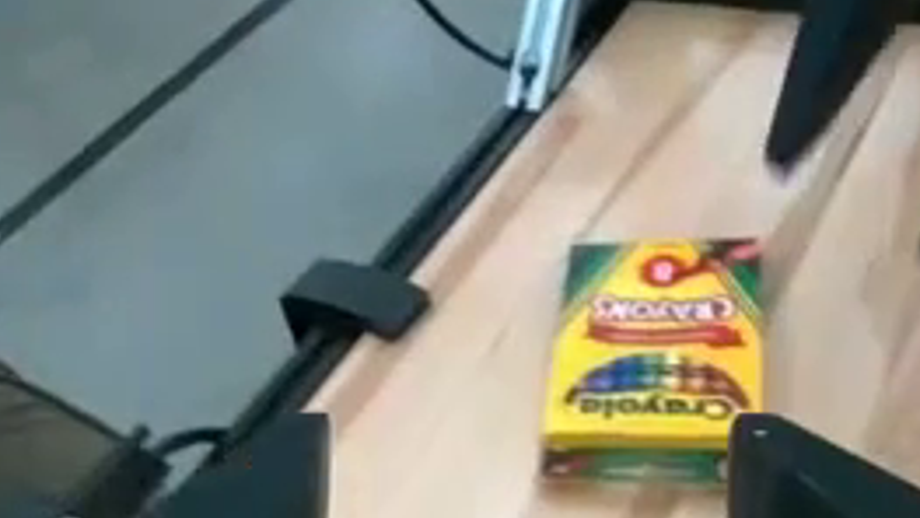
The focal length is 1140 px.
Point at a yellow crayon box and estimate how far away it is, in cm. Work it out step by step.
Pixel: (655, 344)
Opposite edges: (554, 360), (760, 360)
Size in pixels = 760 − 554 = 206 px
Actual size ≈ 7.0 cm
Distance from the camera = focal length × actual size ÷ size in pixels = 1140 × 7.0 ÷ 206 = 38.7 cm
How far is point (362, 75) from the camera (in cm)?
228.0
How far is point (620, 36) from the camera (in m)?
0.577
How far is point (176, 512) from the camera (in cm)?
8.2
